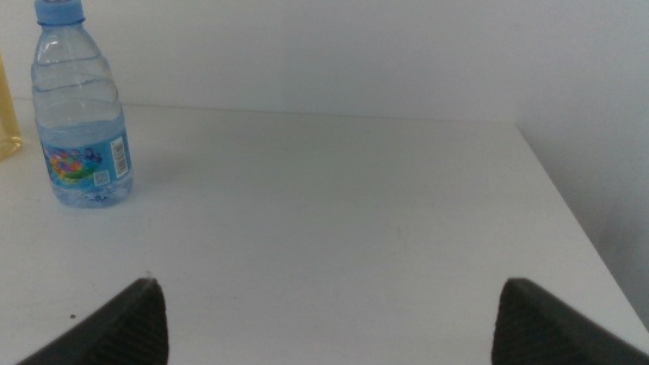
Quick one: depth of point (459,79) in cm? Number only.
61.4
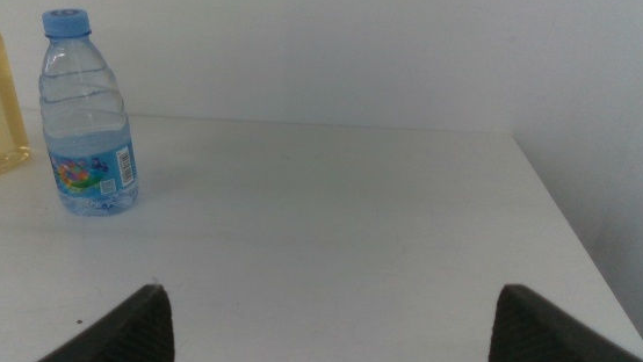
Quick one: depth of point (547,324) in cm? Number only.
9.8
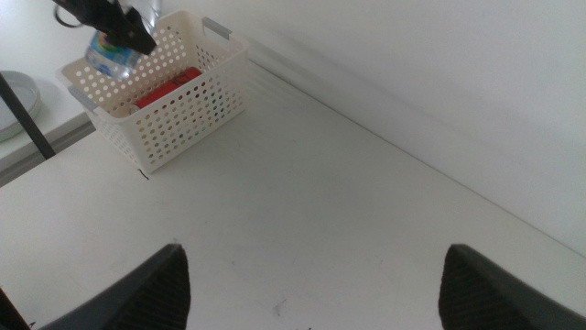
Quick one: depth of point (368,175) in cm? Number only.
71.6
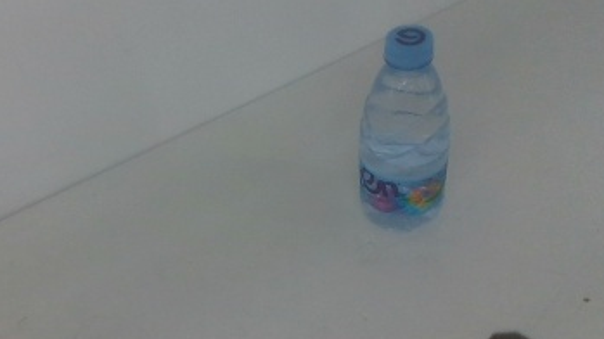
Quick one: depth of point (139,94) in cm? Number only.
67.0
